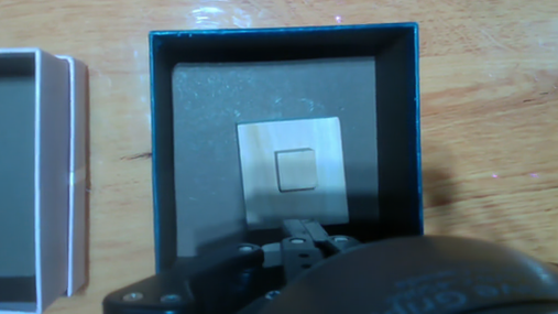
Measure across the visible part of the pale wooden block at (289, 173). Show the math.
Actual size ~ 5.6 cm
Edge pixels: (243, 178), (342, 169)
Size in the image = sqrt((342 - 243)**2 + (178 - 169)**2) = 99 px
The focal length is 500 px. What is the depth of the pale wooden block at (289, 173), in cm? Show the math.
Distance from the camera = focal length * actual size / size in the image = 500 * 5.6 / 99 = 28.3 cm
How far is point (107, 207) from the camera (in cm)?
35.1
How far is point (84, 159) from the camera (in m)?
0.340
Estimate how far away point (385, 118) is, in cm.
32.2
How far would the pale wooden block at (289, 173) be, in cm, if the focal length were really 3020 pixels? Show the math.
Distance from the camera = focal length * actual size / size in the image = 3020 * 5.6 / 99 = 170.8 cm
